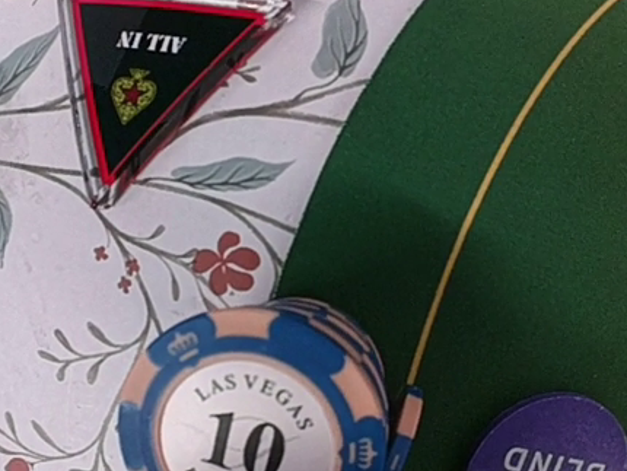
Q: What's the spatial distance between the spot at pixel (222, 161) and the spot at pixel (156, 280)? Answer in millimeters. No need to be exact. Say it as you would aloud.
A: thirty-three millimetres
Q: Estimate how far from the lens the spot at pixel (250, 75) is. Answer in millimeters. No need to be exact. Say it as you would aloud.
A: one hundred nineteen millimetres
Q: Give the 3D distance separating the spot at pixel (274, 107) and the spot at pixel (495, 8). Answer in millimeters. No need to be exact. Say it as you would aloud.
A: sixty-three millimetres
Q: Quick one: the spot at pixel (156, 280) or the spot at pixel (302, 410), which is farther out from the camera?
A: the spot at pixel (156, 280)
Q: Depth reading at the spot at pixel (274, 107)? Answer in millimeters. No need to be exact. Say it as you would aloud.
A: one hundred eighteen millimetres
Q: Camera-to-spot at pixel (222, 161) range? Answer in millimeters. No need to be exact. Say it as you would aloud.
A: one hundred nineteen millimetres
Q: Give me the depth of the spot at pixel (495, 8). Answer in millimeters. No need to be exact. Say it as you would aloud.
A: one hundred fourteen millimetres
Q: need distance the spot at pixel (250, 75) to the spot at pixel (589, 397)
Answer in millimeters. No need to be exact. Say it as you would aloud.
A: one hundred seventeen millimetres
